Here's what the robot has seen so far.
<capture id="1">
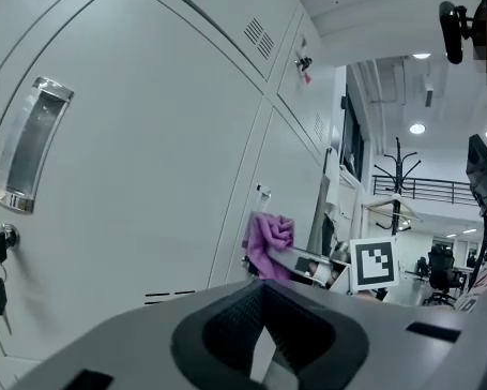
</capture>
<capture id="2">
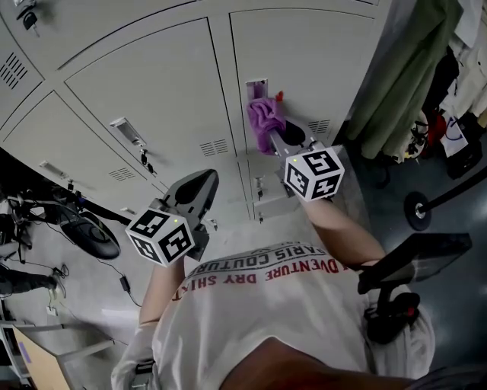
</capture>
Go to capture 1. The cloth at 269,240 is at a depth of 0.22 metres.
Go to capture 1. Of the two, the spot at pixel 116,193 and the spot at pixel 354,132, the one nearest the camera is the spot at pixel 116,193.
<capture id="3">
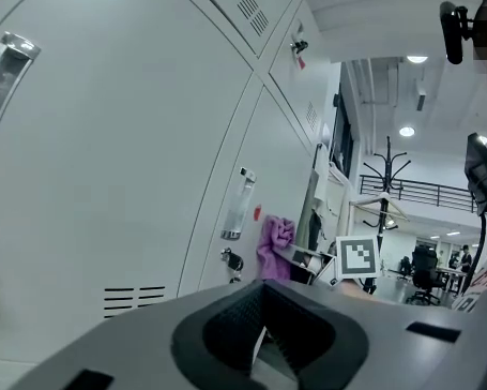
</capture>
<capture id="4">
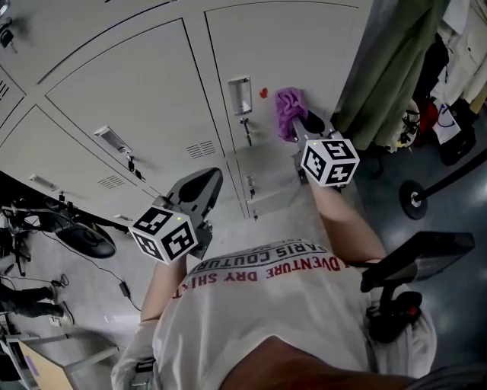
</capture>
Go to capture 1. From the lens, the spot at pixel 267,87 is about 0.26 metres away.
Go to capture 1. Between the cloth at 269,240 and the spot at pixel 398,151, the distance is 1.44 metres.
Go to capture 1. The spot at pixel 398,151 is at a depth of 0.93 metres.
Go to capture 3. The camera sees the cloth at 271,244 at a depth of 0.30 metres.
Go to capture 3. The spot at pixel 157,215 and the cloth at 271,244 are 0.22 metres apart.
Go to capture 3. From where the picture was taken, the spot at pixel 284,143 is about 0.32 metres away.
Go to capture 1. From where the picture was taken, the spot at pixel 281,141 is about 0.30 metres away.
